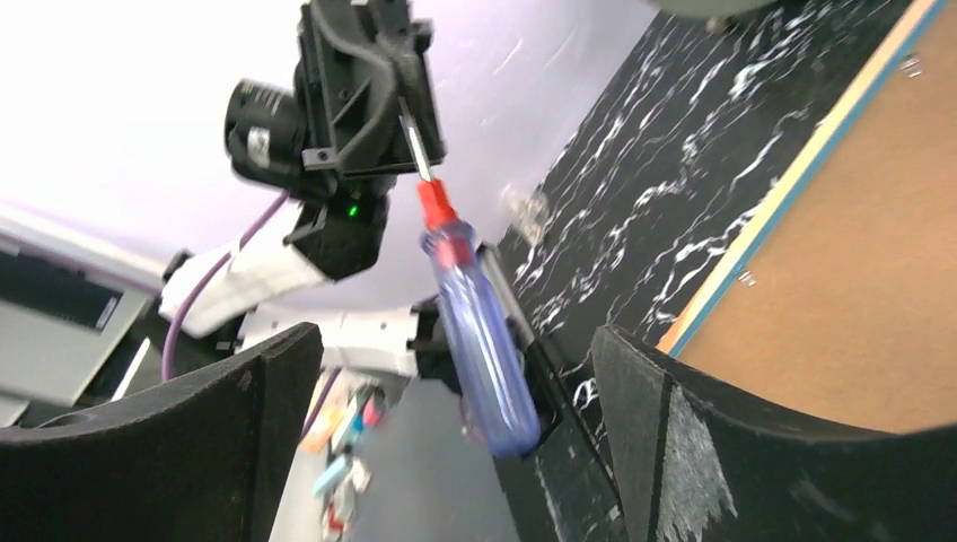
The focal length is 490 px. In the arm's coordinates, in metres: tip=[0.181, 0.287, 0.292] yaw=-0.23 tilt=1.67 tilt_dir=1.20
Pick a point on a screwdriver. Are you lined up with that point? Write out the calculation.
Screwdriver: at (497, 394)
Where the gripper would land if lowered vertically: (883, 532)
Offset right in the picture ≈ -0.011 m
Offset up in the picture ≈ -0.007 m, after correcting for the viewing angle (in raw pixels, the point is above the landing spot)
Picture right, in the arm's axes = (cos(yaw), sin(yaw)) = (cos(-0.23), sin(-0.23)) = (0.974, -0.228)
Picture up, in the arm's axes = (-sin(yaw), cos(yaw)) = (0.228, 0.974)
Move = offset right × picture right + offset up × picture up = -0.011 × (0.974, -0.228) + (-0.007) × (0.228, 0.974) = (-0.012, -0.004) m
Target = tip + move = (0.181, 0.287) + (-0.012, -0.004) = (0.169, 0.283) m
Distance to move = √((-0.012)² + (-0.004)²) = 0.013 m
Lined up (within 0.02 m)? 0.013 < 0.02, so yes
